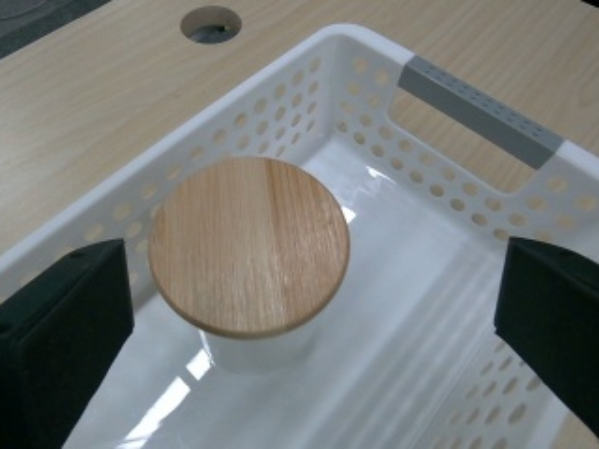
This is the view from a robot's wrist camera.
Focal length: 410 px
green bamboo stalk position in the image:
Not in the image
